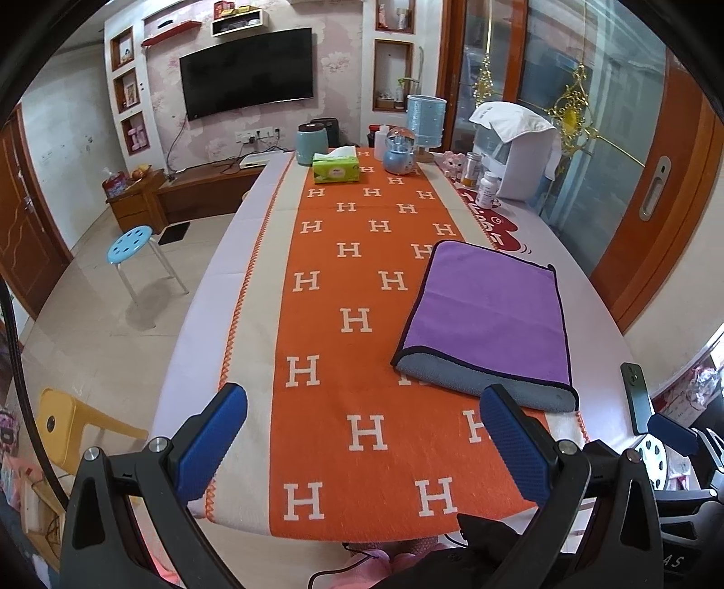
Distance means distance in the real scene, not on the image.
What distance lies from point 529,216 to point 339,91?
1.874m

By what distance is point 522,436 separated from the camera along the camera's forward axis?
7.4 cm

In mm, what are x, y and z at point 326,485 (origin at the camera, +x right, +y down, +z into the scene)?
(-39, 203, 269)

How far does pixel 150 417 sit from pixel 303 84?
2.391 m

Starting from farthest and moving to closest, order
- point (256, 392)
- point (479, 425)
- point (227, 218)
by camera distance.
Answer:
1. point (227, 218)
2. point (256, 392)
3. point (479, 425)

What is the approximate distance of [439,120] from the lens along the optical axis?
77.9 cm

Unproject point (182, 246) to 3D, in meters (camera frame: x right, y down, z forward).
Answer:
(-1.371, -0.467, 1.801)

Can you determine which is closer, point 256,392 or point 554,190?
point 256,392

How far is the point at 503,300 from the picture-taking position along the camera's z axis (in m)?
0.456

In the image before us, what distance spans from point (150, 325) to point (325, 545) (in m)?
1.558

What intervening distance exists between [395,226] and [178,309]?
1.433 meters

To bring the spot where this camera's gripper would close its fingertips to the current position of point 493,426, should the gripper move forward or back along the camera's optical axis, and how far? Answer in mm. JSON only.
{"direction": "back", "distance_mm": 34}

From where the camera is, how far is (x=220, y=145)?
1.928 metres

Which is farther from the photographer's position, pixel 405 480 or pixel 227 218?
pixel 227 218

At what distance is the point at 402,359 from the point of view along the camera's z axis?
0.361m

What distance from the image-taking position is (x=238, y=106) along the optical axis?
165.4cm

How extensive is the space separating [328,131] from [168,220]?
1617mm

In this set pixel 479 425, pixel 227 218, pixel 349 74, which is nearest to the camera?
pixel 479 425

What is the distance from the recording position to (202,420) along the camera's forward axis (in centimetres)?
7.9

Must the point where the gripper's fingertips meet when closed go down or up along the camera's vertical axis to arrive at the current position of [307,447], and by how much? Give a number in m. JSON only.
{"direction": "down", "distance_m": 0.133}

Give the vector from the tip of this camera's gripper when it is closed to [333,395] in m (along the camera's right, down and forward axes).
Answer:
(-0.034, 0.079, 0.215)

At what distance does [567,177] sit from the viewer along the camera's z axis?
685 millimetres

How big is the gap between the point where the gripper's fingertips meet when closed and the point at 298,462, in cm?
22.6

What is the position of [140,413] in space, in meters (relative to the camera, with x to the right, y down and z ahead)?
(-1.088, 0.527, 0.984)

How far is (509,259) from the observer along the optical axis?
0.536 metres

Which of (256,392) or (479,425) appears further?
(256,392)

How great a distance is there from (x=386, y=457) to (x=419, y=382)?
112mm
